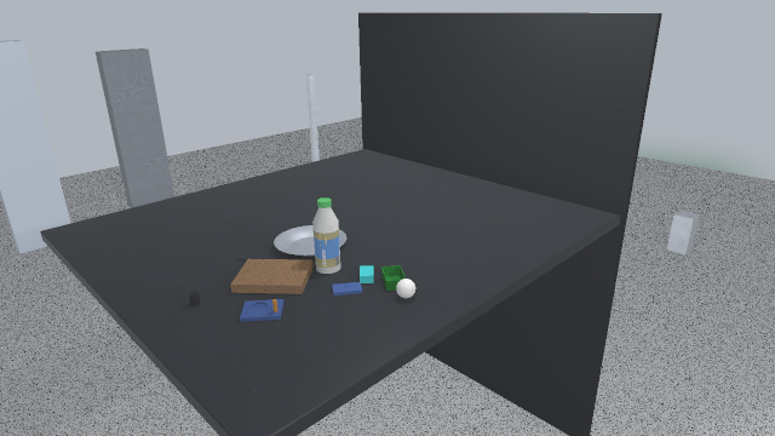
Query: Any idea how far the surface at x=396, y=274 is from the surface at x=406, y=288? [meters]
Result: 0.116 metres
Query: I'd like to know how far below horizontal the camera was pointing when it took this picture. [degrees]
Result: 22°
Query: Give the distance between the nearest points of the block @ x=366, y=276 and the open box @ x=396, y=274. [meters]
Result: 0.018 metres
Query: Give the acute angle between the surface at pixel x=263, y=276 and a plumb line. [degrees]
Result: 90°
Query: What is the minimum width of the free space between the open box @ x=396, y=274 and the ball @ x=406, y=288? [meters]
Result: 0.012 metres
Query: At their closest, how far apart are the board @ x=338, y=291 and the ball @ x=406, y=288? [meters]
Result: 0.073 metres
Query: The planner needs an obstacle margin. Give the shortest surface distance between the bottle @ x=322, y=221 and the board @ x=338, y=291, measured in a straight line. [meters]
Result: 0.065 metres
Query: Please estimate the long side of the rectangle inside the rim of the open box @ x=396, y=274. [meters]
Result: 0.061 metres
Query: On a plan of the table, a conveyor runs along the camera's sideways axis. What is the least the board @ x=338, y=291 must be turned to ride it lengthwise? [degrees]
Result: 10°
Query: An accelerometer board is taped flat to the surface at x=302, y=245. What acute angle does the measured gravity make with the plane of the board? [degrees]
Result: 89°
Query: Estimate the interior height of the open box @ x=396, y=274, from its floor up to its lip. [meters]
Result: 0.021 metres
